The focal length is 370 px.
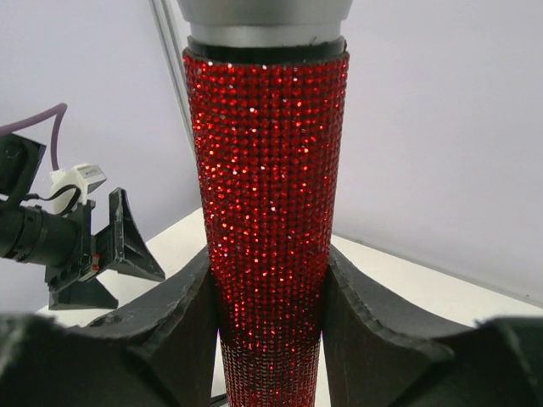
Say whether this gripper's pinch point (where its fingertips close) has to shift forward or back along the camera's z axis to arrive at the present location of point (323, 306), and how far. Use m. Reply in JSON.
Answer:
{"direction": "back", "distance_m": 0.029}

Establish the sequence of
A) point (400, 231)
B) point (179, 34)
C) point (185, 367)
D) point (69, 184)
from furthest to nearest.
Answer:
1. point (179, 34)
2. point (400, 231)
3. point (69, 184)
4. point (185, 367)

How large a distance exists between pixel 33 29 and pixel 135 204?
1.187ft

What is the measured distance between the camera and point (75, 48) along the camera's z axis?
0.629 meters

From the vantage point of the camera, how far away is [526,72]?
39.6cm

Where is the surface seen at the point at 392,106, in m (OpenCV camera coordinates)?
(0.174, -0.140, 0.525)

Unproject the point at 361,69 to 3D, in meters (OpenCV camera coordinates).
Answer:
(0.130, -0.195, 0.529)

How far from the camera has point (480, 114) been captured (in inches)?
17.73

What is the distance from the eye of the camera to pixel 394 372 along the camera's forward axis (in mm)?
55

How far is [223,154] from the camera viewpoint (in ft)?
0.288

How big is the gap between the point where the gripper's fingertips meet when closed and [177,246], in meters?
0.623

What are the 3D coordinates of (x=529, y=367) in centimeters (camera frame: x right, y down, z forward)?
(2.3, 1.4, 3.2)

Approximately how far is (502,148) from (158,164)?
0.648 meters

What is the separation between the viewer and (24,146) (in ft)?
1.132

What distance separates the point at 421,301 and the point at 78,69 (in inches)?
26.79

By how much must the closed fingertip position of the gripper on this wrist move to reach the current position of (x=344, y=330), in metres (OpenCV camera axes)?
(0.018, 0.012, -0.059)

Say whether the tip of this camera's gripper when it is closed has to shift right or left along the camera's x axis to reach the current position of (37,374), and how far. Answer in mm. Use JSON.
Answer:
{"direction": "left", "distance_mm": 23}

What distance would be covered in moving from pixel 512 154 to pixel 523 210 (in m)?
0.079

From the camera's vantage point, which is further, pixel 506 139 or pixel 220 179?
pixel 506 139

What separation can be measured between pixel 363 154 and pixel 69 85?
0.520m

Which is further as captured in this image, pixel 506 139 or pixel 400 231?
pixel 400 231

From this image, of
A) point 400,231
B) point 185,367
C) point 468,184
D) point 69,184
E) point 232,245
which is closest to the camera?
point 185,367

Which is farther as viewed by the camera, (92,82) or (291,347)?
(92,82)

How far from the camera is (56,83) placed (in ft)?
2.046

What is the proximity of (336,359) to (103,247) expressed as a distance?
14.12 inches

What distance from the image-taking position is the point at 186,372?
7.6 centimetres

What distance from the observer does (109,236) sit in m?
0.401
